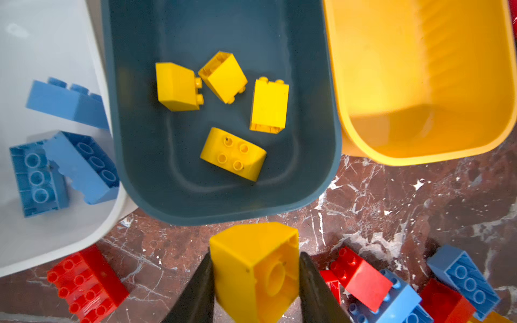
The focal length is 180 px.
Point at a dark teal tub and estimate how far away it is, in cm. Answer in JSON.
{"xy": [184, 191], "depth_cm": 18.0}
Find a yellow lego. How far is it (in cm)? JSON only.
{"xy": [254, 251], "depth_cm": 7.2}
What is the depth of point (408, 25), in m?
0.214
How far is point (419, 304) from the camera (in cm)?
20.5
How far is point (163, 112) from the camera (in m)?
0.182
